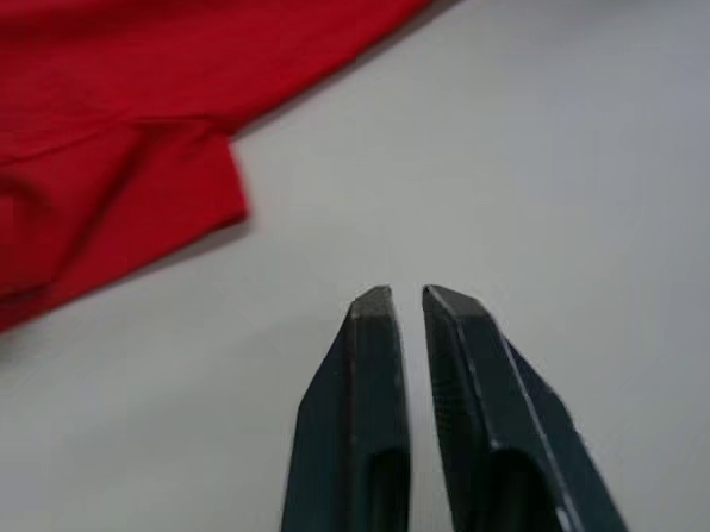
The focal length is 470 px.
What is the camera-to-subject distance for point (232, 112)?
19.2 cm

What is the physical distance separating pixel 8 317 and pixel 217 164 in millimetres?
87

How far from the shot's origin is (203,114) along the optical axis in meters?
0.190

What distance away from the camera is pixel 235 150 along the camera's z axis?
18.6 centimetres

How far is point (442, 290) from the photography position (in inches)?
3.57

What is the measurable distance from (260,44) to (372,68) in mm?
54

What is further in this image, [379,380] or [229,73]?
[229,73]

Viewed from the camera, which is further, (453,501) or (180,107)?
(180,107)

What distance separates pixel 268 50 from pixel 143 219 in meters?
0.100

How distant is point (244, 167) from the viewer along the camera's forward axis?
0.180 metres

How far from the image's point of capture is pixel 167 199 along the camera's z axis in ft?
0.562

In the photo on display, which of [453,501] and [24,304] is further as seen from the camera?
[24,304]

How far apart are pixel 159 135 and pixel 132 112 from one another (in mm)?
17

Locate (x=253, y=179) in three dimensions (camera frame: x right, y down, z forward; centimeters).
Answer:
(-3.8, -3.3, 17.5)

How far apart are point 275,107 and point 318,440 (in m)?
0.167

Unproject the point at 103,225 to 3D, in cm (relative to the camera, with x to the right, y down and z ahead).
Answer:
(-9.0, -1.5, 16.7)

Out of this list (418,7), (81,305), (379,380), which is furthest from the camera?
(418,7)

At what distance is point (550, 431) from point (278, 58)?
19.7cm

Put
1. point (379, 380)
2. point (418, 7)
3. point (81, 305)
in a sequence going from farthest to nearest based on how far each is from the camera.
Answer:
point (418, 7) > point (81, 305) > point (379, 380)

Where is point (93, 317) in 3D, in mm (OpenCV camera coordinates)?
(-85, 17, 151)

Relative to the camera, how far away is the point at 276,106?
0.654ft

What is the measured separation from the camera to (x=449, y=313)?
76 millimetres

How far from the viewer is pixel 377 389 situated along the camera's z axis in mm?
62
